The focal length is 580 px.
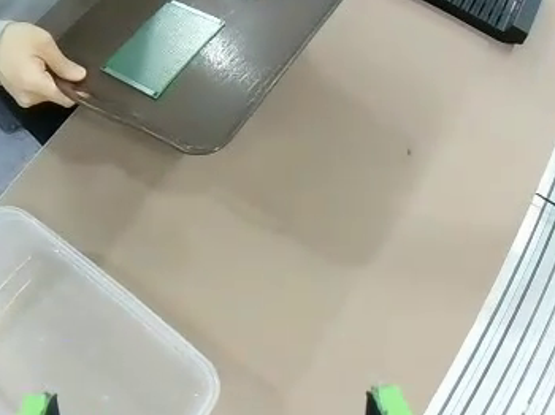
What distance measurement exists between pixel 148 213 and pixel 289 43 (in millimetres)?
277

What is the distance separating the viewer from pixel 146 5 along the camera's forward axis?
2.009 feet

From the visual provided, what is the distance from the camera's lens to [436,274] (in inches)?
27.36

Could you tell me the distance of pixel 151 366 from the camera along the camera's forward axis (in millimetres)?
626

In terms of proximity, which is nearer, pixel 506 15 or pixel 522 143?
pixel 522 143

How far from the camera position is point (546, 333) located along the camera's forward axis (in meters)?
0.810

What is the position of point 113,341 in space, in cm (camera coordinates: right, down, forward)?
(-18.9, 15.6, 63.6)

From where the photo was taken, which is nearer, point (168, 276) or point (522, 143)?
point (168, 276)

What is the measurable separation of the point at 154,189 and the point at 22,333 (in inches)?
9.64

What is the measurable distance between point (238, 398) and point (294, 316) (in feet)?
0.381

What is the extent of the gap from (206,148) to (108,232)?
239 millimetres

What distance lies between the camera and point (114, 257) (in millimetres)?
676

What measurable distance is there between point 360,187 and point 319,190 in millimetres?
54

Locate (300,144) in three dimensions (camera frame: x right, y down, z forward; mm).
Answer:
(31, -82, 750)

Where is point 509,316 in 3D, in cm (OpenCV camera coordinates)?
(35.6, 16.0, 81.5)

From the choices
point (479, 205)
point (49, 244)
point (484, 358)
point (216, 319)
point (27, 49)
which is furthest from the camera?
point (484, 358)

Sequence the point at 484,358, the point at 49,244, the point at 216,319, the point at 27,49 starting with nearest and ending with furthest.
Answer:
the point at 27,49, the point at 49,244, the point at 216,319, the point at 484,358

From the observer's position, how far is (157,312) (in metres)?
0.654

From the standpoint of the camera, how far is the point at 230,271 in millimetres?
679

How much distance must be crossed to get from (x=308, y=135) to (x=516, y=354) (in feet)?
1.472

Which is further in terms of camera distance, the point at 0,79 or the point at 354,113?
the point at 354,113

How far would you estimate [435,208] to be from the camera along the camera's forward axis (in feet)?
2.390

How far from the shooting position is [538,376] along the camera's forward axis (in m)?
0.785
